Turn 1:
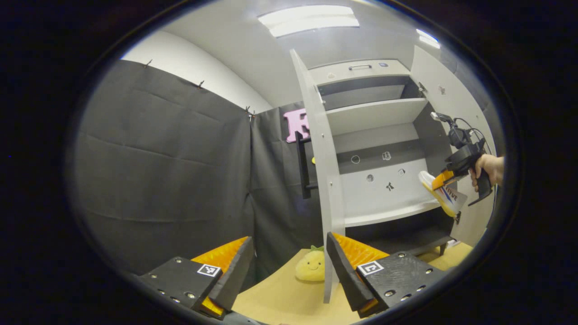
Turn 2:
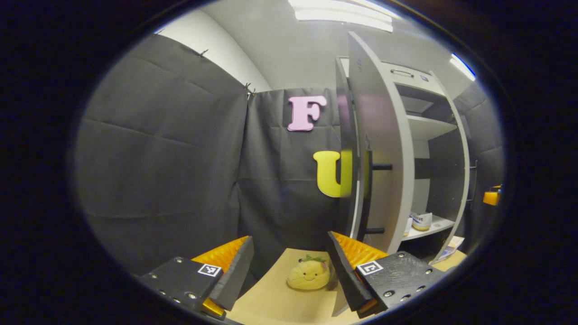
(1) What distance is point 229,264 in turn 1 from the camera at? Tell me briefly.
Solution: 73 mm from the camera.
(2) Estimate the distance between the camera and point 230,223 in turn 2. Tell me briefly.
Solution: Somewhere near 855 mm.
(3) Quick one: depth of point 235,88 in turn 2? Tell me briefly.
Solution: Roughly 1055 mm from the viewpoint.
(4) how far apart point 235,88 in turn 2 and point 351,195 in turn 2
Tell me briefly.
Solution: Somewhere around 1285 mm.
